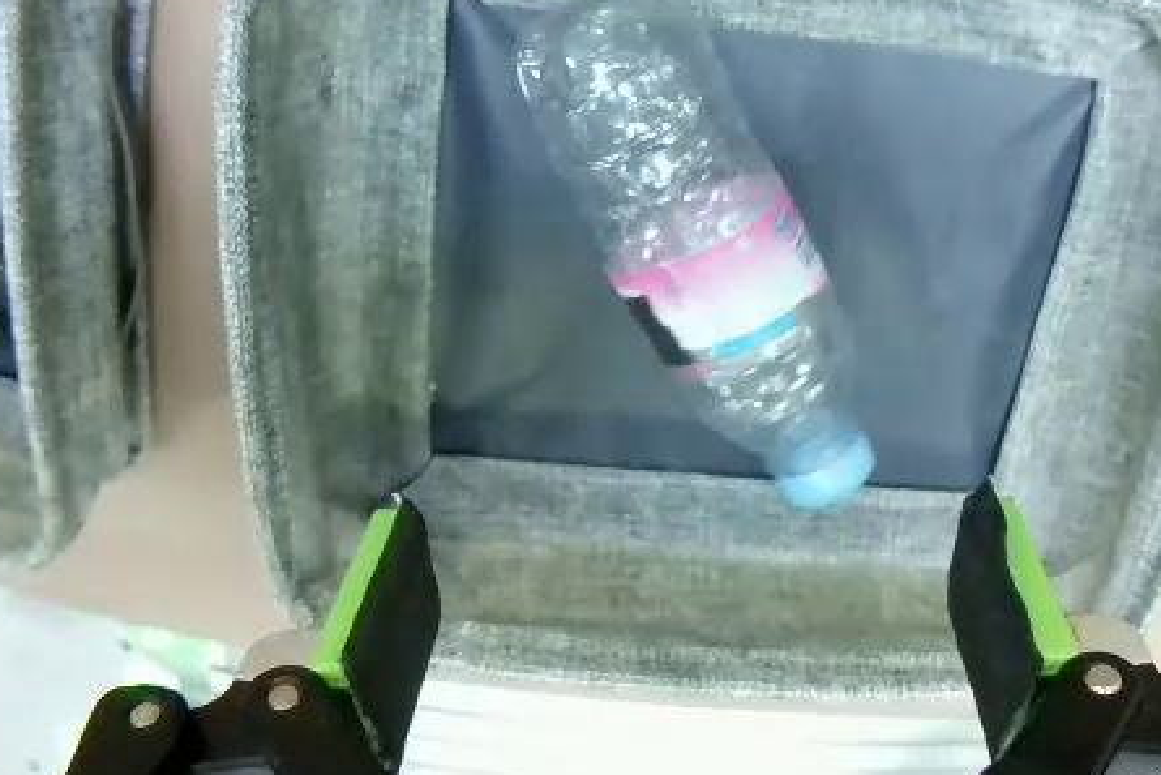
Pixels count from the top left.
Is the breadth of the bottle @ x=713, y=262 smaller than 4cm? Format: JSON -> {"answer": false}
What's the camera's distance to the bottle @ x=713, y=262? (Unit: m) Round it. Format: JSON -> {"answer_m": 0.25}
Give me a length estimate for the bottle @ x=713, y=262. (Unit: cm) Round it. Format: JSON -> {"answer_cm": 17}
